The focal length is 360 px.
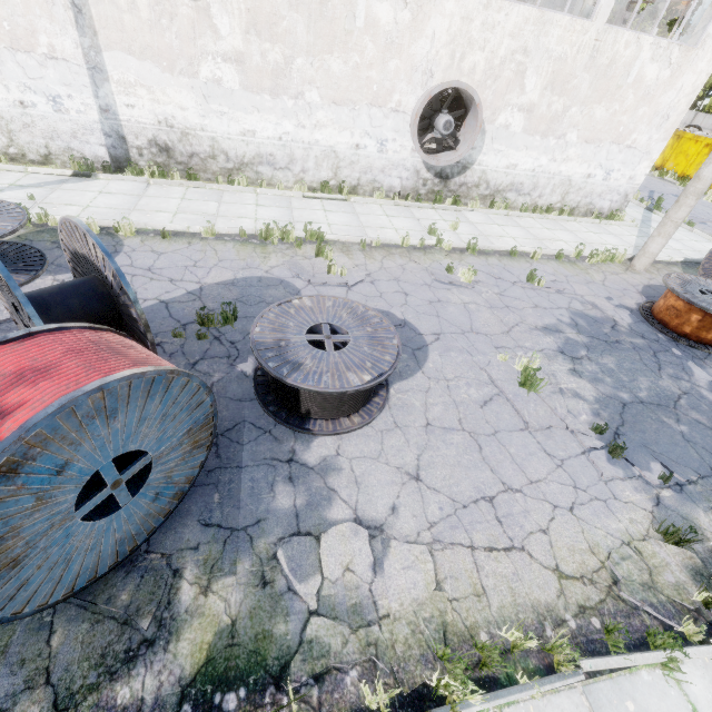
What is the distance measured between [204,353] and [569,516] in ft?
18.2

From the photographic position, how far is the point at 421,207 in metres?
12.4

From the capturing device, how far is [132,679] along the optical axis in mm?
2814

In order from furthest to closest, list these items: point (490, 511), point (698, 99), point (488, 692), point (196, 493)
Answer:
point (698, 99), point (490, 511), point (196, 493), point (488, 692)

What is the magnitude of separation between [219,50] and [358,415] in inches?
410

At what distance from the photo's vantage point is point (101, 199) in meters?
9.16

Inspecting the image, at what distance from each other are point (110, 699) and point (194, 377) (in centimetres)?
250

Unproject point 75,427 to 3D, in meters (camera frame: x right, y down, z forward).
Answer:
(-1.83, 0.47, 2.32)

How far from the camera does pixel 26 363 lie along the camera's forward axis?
2398 mm

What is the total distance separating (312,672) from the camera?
9.70 feet

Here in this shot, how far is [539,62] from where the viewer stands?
10.8 meters

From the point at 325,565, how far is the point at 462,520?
1.68m

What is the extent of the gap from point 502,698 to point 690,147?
115 feet

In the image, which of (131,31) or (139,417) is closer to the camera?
(139,417)

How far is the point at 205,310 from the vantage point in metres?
6.39

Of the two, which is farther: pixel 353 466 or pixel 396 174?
pixel 396 174

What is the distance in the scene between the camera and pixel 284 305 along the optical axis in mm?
5348

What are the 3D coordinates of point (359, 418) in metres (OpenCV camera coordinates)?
(0.05, 0.89, 5.02)

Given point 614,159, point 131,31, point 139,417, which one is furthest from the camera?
point 614,159

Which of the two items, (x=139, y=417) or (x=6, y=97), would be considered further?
(x=6, y=97)

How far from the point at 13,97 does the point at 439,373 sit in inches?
503

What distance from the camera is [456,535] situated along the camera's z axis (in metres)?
4.04

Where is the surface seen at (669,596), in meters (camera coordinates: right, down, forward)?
(3.42, 2.63, 3.88)
